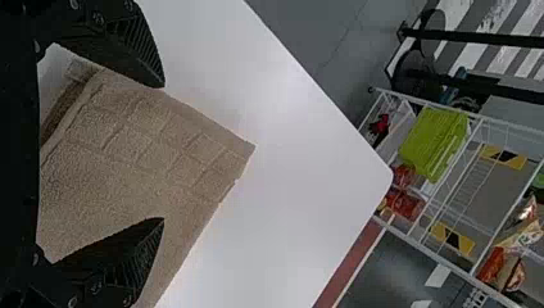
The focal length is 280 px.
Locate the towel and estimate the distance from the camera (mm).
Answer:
(122,159), 220 mm

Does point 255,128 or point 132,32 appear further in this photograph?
point 255,128

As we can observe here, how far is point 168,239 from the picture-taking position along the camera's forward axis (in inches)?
10.72

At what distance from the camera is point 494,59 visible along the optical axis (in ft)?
9.372

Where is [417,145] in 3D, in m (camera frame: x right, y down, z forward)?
(0.757, -0.037, 1.439)

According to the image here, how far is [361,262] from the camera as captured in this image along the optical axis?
2.900 meters

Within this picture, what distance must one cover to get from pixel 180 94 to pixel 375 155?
0.363m

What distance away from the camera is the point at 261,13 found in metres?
1.142

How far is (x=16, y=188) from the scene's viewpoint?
0.082 metres

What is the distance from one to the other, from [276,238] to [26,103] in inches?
14.11

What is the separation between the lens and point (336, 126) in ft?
1.263

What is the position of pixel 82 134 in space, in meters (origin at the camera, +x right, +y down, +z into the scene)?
(-0.134, -0.013, 0.195)

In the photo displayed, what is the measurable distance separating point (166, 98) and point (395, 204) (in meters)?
1.502

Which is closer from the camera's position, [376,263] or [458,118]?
[458,118]

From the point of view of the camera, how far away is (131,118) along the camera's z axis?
209 millimetres

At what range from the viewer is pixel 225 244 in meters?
0.343

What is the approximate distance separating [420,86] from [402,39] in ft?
1.488
